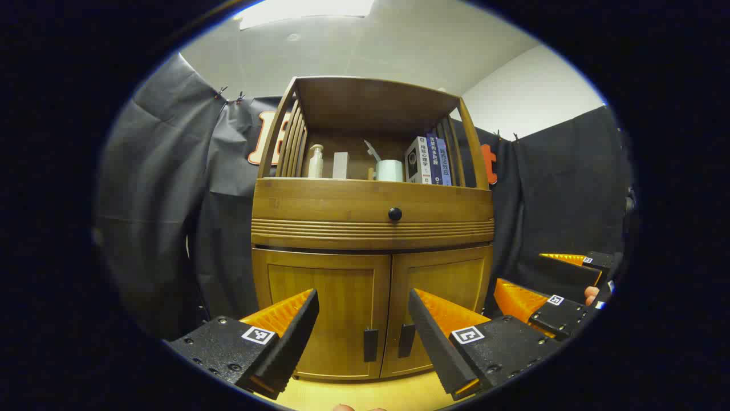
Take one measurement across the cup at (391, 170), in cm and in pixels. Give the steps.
Physical size ≈ 8.5 cm
Edge pixels: (375, 169), (403, 171)
Size in pixels = √((403 - 375)² + (171 - 169)²) = 28 px
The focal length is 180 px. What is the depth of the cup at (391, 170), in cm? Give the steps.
Distance from the camera = focal length · physical size / size in pixels = 180 · 8.5 / 28 = 54.6 cm
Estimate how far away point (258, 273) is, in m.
0.30
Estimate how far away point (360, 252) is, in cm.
33.0
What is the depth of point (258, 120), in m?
0.74
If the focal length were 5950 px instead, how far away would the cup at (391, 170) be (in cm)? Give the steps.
Distance from the camera = focal length · physical size / size in pixels = 5950 · 8.5 / 28 = 1806.2 cm
